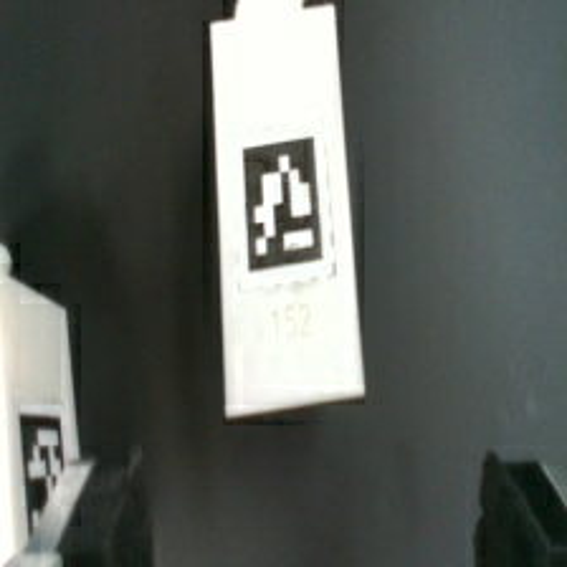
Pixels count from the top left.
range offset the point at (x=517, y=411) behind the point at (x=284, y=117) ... 2.3 cm.
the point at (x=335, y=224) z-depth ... 10.6 cm.
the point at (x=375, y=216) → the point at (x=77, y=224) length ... 10.6 cm.
